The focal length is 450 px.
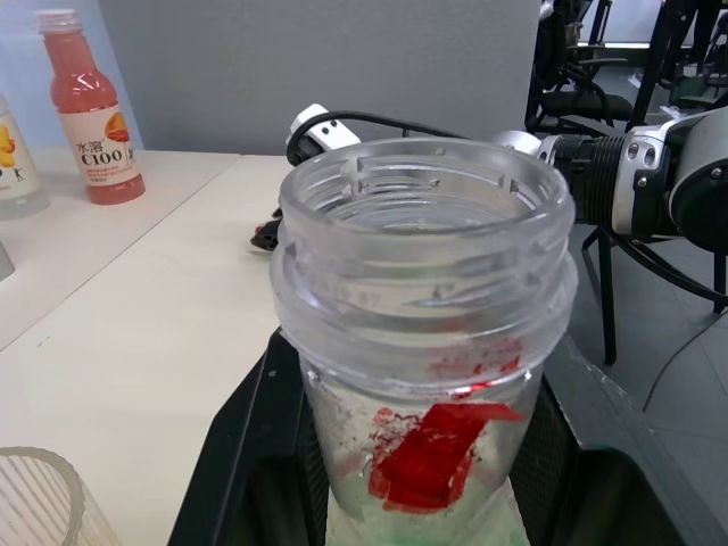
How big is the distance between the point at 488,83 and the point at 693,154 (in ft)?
1.23

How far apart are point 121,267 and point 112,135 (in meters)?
0.18

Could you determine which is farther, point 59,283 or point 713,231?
point 59,283

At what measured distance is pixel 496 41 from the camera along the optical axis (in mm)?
542

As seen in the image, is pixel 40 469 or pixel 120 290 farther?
pixel 120 290

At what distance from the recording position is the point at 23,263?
415 millimetres

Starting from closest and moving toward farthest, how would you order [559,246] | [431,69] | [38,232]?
1. [559,246]
2. [38,232]
3. [431,69]

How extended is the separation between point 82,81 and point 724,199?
0.56m

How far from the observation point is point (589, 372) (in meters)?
0.07

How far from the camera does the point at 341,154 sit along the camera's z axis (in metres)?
0.07

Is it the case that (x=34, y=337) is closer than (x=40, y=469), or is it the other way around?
(x=40, y=469)

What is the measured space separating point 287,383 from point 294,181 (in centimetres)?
3.0

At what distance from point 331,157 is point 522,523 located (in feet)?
0.21

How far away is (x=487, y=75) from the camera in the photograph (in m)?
0.57

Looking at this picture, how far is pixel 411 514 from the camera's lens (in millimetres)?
63

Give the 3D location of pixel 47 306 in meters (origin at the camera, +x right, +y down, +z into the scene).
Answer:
(-0.257, 0.027, 0.361)

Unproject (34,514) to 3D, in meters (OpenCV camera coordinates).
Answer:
(-0.105, 0.077, 0.142)

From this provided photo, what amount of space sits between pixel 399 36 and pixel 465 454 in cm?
60.7

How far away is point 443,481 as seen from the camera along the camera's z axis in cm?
6.1

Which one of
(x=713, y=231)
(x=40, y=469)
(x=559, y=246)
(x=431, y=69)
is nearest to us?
(x=559, y=246)

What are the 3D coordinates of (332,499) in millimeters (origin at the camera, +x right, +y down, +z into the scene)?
(-5, 36, 71)

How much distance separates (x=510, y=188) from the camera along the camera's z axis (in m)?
0.07

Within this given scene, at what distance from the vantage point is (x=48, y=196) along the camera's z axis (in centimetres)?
52.1
